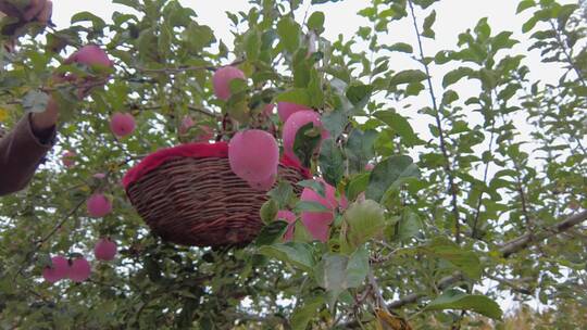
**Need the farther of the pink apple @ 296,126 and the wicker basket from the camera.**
the wicker basket

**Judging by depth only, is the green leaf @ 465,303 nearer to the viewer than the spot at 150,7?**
yep

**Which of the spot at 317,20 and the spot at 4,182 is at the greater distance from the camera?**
the spot at 4,182

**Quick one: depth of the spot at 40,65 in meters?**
about 1.62 m

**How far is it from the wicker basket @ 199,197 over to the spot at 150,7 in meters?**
about 0.44 m

